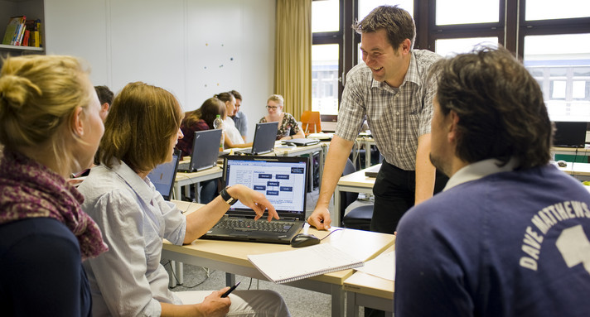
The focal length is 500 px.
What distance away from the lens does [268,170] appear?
2189 millimetres

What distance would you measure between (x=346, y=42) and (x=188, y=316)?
7.62 m

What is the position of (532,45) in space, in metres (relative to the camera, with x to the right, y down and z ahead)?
(3.57, -1.70, 7.55)

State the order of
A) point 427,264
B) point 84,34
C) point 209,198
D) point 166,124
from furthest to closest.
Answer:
point 84,34, point 209,198, point 166,124, point 427,264

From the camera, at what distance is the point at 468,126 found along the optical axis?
0.85m

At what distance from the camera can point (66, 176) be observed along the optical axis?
1.02 metres

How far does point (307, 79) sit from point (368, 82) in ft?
21.8

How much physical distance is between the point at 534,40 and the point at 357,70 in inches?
250

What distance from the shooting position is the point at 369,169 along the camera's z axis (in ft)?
12.5

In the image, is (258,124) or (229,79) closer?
(258,124)

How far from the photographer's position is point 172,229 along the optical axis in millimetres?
1799

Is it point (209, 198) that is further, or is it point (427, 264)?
point (209, 198)

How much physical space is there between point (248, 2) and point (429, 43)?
304 centimetres

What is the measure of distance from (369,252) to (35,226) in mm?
1184

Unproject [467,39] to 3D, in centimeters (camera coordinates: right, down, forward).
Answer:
(272, -188, 790)

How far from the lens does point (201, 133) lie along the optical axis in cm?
372

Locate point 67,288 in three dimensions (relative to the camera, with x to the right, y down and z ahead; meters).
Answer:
(-0.40, 0.23, 0.88)

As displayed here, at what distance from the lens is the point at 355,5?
28.0 feet

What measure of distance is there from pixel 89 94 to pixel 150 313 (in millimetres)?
676

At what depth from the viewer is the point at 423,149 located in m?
1.96

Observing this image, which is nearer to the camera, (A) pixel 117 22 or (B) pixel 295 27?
(A) pixel 117 22

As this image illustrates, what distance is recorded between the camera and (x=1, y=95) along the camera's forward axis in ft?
2.99

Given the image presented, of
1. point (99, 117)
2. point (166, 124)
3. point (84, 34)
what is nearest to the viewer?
point (99, 117)
